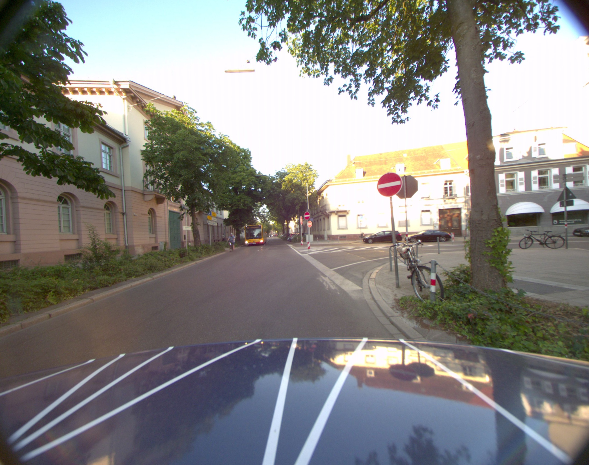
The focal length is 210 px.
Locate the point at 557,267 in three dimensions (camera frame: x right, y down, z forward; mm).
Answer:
(7977, 983, 6311)

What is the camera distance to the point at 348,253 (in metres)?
14.7

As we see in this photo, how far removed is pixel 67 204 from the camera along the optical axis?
1237 cm

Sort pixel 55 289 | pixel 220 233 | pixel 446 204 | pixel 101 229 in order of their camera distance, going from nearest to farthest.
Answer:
pixel 55 289 → pixel 101 229 → pixel 446 204 → pixel 220 233

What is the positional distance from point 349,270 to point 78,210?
1625 cm

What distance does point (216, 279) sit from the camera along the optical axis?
7938 mm

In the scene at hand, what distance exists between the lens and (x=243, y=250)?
21.6 m

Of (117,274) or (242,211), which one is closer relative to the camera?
(117,274)

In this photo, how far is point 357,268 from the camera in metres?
8.86

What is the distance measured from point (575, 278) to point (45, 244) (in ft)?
66.9

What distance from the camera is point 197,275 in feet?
29.5

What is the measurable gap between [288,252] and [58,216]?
1406cm

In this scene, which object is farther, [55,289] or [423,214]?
[423,214]

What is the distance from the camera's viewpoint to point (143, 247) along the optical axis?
17.5 m

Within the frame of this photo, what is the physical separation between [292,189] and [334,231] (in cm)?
1092

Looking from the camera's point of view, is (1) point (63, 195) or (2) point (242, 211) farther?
(2) point (242, 211)

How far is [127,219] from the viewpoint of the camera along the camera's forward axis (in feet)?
53.6

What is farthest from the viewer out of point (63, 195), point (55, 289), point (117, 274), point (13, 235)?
point (63, 195)

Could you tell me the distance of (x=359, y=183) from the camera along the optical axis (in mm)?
29204

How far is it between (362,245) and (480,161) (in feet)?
64.7

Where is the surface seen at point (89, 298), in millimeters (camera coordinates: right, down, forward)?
(-5950, 1822, 5974)

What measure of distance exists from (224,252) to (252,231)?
29.0 ft

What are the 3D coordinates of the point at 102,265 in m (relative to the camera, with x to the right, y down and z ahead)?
(-7.97, 1.28, 8.55)
